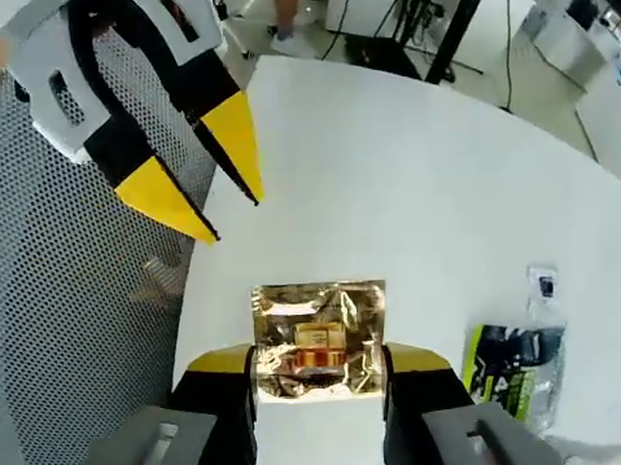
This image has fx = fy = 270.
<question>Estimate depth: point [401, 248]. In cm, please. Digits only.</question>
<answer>20.8</answer>
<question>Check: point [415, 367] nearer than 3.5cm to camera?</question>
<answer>No.</answer>
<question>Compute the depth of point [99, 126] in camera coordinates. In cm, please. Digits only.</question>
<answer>7.2</answer>
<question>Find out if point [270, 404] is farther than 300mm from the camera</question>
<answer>No.</answer>
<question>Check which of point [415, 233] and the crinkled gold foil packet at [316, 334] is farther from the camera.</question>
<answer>point [415, 233]</answer>
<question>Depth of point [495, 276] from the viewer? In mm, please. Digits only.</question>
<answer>204</answer>
